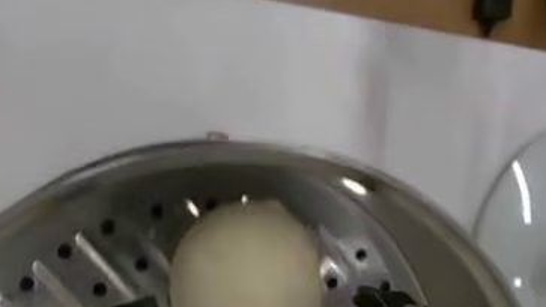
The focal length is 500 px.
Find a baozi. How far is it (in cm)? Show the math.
Position in the image: (244, 264)
Edge pixels: (171, 277), (320, 270)
Apparent size = √((320 - 171)² + (277 - 270)²) = 149 px
Real size ≈ 6.8 cm
Distance = focal length · real size / apparent size = 500 · 6.8 / 149 = 22.8 cm
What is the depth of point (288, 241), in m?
0.22
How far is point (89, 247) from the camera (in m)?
0.23
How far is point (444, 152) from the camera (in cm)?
44.5
